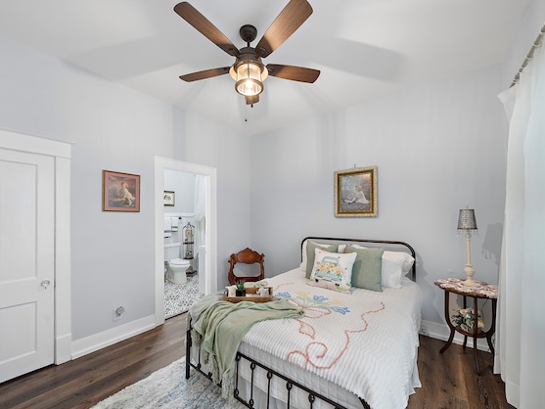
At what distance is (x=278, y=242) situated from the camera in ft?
14.2

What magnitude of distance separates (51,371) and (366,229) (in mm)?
3694

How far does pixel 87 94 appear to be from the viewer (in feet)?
8.78

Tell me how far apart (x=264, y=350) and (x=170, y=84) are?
2911 mm

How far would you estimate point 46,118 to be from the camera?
2384 millimetres

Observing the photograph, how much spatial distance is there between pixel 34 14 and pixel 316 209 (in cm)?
356

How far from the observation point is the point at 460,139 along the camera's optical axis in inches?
113

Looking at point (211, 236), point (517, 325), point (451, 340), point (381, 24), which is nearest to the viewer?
point (517, 325)

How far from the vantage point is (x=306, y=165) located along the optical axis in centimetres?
403

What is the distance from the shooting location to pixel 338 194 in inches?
145

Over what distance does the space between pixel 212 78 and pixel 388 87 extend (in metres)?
2.09

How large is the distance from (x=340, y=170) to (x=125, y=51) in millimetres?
2856

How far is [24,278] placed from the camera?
7.37 ft

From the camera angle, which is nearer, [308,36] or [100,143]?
[308,36]

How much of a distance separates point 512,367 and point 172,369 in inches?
103

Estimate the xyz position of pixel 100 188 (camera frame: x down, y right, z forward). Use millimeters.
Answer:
(-178, -1908, 2772)

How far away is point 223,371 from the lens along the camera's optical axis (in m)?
1.76

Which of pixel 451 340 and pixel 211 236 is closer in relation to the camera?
pixel 451 340

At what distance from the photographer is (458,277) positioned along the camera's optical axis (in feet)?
9.36

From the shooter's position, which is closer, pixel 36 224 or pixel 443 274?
pixel 36 224

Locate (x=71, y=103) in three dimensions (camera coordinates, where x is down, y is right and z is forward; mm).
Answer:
(-1038, -2060, 2564)

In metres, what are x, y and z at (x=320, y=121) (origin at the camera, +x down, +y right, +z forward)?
(-1.25, 0.72, 3.91)

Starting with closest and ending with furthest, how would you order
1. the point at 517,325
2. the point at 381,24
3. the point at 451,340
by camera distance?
the point at 517,325, the point at 381,24, the point at 451,340
